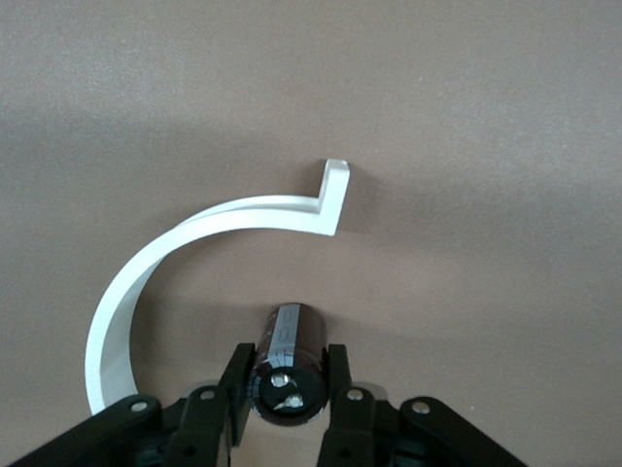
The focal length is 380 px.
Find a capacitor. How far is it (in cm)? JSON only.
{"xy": [288, 383], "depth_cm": 13.0}
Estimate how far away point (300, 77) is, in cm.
14.9
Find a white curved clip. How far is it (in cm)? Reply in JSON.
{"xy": [109, 375], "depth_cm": 16.0}
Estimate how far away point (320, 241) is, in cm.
16.4
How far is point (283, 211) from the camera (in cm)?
13.7
